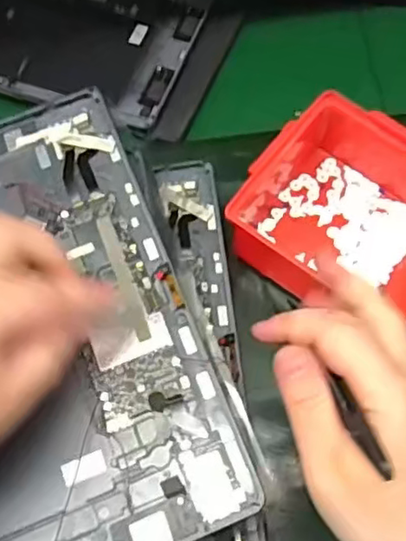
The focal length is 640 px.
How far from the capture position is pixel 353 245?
1.477 ft

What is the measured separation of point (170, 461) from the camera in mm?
304

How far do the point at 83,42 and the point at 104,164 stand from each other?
218 millimetres

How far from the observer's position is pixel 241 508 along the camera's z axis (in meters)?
0.291

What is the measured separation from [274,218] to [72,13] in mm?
257

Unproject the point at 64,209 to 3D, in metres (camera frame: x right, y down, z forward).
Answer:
(-0.076, -0.034, 0.359)

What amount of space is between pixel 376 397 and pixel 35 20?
0.452 metres

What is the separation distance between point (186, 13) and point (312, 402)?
1.311 feet

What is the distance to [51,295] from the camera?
0.269 m

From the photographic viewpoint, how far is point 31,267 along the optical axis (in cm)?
27.9

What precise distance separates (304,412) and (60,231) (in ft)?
0.568

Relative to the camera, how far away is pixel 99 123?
14.83 inches

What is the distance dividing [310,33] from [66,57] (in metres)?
0.204

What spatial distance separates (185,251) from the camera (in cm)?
40.8

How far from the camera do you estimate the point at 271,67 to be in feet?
1.737

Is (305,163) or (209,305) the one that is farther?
(305,163)

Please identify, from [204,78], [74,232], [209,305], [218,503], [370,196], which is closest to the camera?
[218,503]

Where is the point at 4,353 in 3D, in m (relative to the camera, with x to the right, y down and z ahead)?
(-0.076, 0.032, 0.250)

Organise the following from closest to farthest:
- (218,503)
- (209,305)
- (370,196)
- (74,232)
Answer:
(218,503) → (74,232) → (209,305) → (370,196)

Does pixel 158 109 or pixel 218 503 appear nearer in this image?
pixel 218 503

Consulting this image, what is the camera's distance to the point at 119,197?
0.359 m

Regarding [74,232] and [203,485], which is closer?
[203,485]

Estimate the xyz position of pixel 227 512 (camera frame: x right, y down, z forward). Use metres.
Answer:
(0.011, 0.111, 0.291)
